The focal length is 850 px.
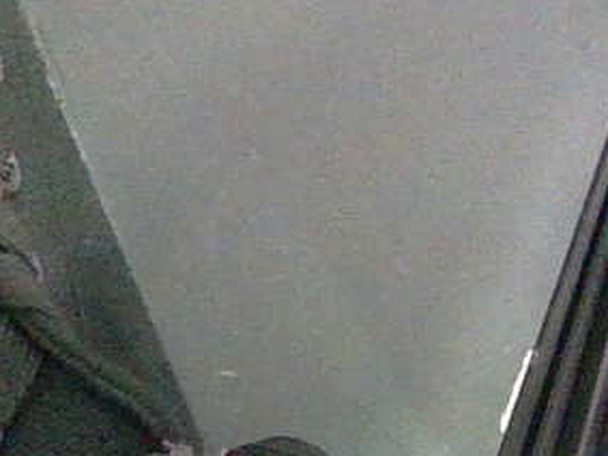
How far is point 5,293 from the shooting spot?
0.105m

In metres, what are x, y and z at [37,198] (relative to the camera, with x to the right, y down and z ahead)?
(-0.042, -0.005, 0.128)

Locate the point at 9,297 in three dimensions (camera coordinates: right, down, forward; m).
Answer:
(-0.038, 0.009, 0.105)

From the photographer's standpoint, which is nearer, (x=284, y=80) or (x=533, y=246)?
(x=284, y=80)

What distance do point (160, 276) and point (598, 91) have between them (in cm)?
34.6

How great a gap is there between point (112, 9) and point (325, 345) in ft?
0.349

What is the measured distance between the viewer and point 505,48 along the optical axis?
39.0 centimetres

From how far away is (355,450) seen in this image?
0.236 metres

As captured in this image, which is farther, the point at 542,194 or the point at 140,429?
the point at 542,194

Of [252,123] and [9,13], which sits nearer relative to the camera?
[9,13]

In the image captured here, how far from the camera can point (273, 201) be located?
0.234 metres

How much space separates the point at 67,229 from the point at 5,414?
4.0cm

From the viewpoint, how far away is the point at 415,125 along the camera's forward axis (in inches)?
12.10

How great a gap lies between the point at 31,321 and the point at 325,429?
13.6cm

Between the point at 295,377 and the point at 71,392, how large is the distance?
0.397ft

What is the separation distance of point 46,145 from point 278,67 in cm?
12.5

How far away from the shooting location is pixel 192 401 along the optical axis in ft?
0.635

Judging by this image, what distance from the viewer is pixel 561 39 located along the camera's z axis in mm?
448

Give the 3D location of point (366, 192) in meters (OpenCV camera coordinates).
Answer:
(0.019, -0.011, 0.272)

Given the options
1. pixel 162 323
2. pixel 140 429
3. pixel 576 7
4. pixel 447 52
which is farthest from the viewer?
pixel 576 7

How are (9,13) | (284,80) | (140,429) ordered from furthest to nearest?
1. (284,80)
2. (9,13)
3. (140,429)

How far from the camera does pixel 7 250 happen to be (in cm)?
10.8

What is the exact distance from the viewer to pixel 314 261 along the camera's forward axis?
0.242 meters
